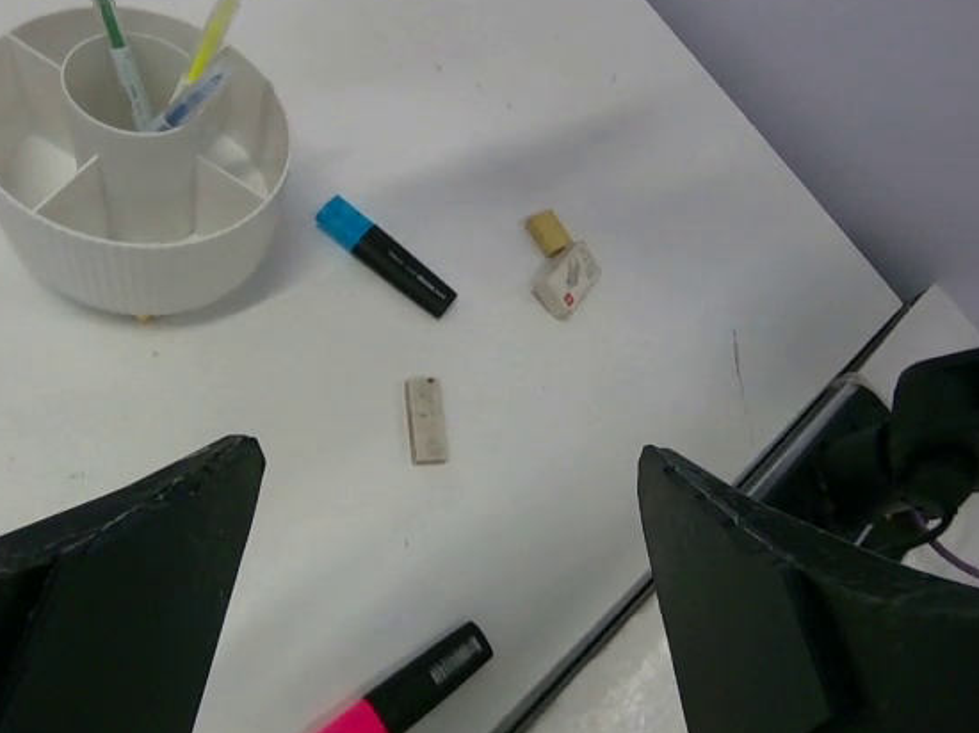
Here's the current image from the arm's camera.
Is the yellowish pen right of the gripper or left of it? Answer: left
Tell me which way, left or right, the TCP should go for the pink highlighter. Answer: left
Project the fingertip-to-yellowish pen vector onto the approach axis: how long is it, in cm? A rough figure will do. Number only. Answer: 25
